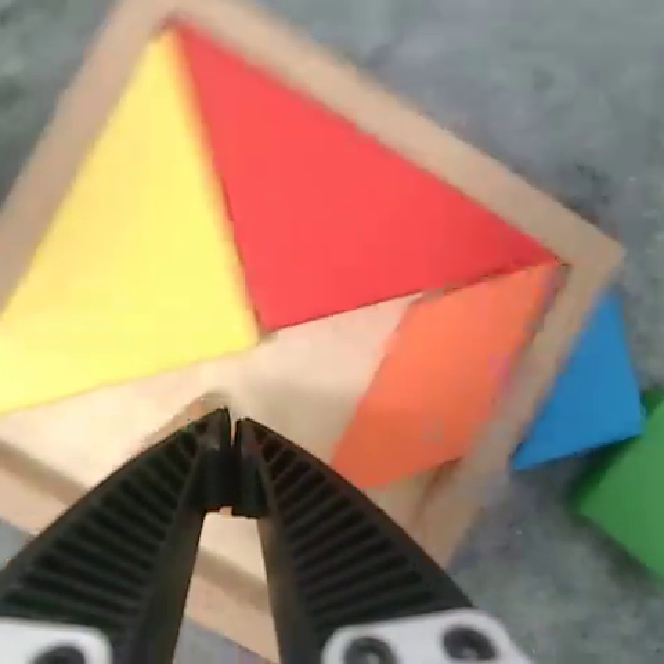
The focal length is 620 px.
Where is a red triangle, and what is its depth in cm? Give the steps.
Pixel: (345, 227)
Opposite edges: (257, 313), (368, 136)
Size in pixels = √((368 - 257)² + (313 - 136)²) = 209 px
Physical size ≈ 4.5 cm
Distance = focal length · physical size / size in pixels = 620 · 4.5 / 209 = 13.3 cm
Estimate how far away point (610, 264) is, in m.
0.14
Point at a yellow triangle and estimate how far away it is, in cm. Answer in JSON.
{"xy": [130, 291], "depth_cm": 13.1}
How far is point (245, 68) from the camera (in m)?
0.13
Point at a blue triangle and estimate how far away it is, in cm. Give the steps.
Pixel: (591, 411)
Opposite edges: (558, 378), (643, 424)
Size in pixels = √((643 - 558)² + (424 - 378)²) = 97 px
Physical size ≈ 2.3 cm
Distance = focal length · physical size / size in pixels = 620 · 2.3 / 97 = 14.7 cm
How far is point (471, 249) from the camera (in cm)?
13.7
